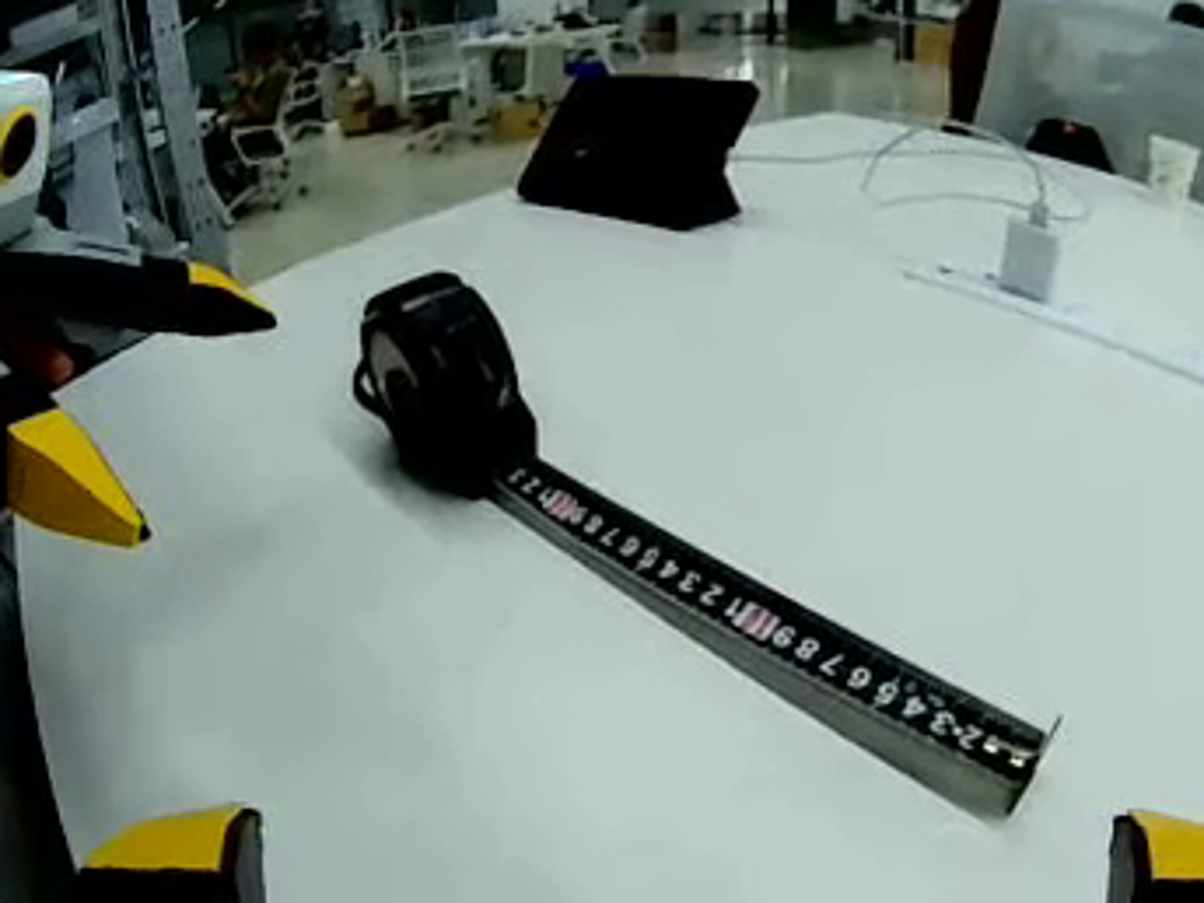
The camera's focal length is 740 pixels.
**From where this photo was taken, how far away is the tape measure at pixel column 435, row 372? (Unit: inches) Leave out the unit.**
11.3

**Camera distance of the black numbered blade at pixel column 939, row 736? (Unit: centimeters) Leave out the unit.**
19.6

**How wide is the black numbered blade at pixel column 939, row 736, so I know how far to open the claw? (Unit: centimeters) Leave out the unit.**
2.8

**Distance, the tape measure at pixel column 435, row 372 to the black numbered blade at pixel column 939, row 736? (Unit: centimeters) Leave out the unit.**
22.9

